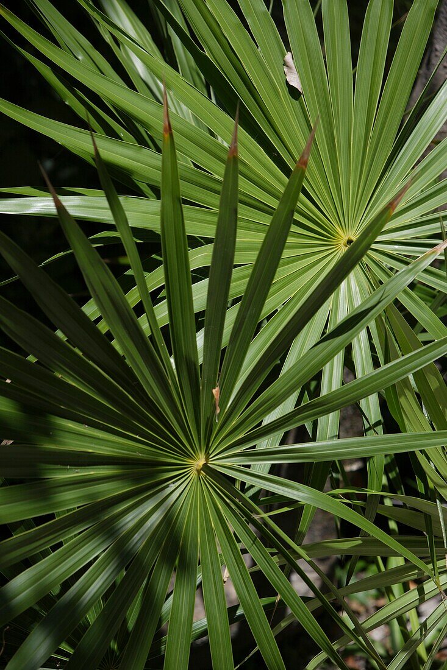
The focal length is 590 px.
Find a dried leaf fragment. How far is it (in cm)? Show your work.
Position in the image: (291, 72)
Opposite edges: (286, 53), (300, 92)
Size in pixels = √((300 - 286)² + (92 - 53)²) = 41 px
Real size ≈ 5.0 cm
Depth = focal length × real size / size in pixels = 590 × 5.0 / 41 = 72.0 cm
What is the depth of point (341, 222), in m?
0.711
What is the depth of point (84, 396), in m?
0.492
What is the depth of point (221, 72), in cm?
67.8
